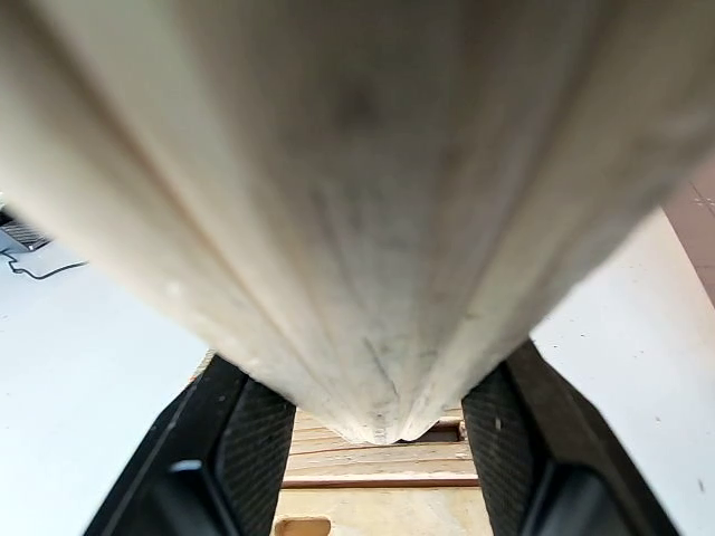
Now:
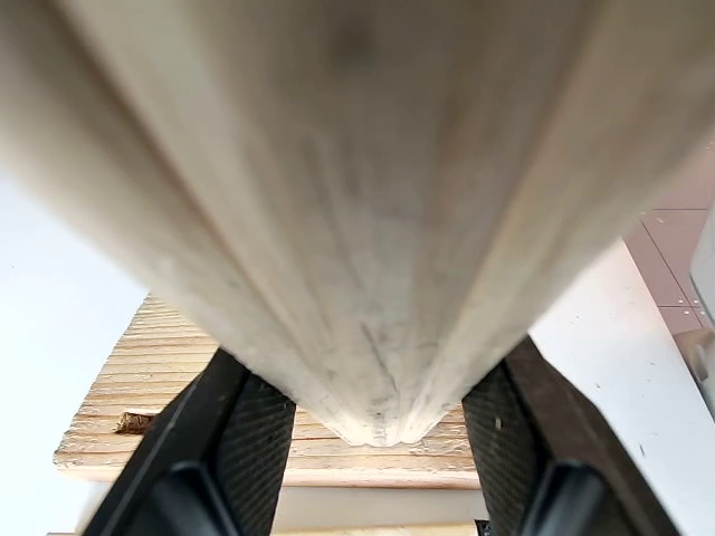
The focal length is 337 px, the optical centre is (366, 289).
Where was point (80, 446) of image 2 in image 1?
hidden
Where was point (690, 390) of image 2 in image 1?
out of view
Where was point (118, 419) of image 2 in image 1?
hidden
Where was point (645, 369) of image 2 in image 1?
out of view
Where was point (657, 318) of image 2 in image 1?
out of view
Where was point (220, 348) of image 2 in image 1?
on the gripper
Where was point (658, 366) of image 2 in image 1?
out of view
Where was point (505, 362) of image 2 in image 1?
on the gripper
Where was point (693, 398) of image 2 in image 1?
out of view
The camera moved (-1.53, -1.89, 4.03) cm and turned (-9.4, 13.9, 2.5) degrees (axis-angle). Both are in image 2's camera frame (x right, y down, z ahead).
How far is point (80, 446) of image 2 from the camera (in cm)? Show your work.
Same point in image 1: hidden, so can't triangulate
Depth by eye ≈ 16.7 cm
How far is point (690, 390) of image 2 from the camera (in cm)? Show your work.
Same point in image 1: out of view, so can't triangulate
Depth by eye ≈ 20.1 cm
